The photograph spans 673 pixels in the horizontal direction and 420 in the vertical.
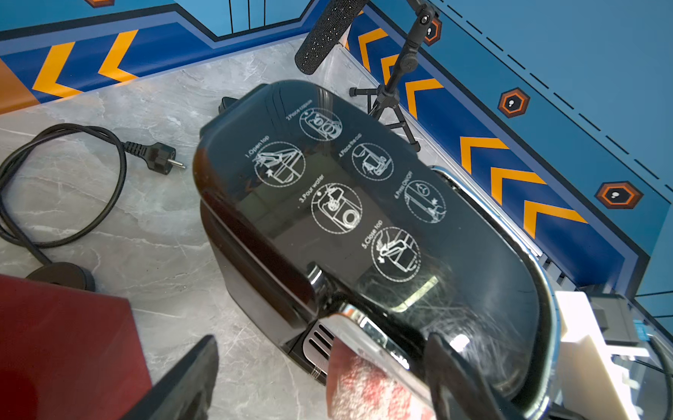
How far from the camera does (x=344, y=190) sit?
5.12 inches

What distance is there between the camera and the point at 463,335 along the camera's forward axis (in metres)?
0.108

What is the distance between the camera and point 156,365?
10.06 inches

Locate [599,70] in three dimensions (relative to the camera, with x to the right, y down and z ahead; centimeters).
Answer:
(35.3, -17.7, 35.9)

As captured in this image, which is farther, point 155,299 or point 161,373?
point 155,299

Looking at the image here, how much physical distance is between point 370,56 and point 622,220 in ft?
1.801

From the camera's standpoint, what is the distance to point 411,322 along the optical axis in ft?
0.342

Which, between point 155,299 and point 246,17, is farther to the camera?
point 246,17

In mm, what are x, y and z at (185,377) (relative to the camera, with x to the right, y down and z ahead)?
(-43, 44, 70)

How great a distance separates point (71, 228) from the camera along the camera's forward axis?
0.285 metres

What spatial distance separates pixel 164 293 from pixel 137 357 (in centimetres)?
6.2

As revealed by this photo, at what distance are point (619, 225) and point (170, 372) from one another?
599 mm

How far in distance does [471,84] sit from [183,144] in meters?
0.509

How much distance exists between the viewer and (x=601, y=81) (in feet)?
1.187

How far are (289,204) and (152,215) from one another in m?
0.293

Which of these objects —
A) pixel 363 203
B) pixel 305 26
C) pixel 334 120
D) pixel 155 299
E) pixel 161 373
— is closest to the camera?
pixel 363 203

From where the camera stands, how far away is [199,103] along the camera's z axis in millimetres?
409

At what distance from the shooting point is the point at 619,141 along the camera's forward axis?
1.235ft

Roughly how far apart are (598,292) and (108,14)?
0.877 m

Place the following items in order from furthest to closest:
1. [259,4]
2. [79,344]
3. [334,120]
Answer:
1. [259,4]
2. [79,344]
3. [334,120]

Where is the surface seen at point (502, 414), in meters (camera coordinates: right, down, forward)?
(0.039, 0.045, 0.064)

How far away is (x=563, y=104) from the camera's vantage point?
1.314 feet
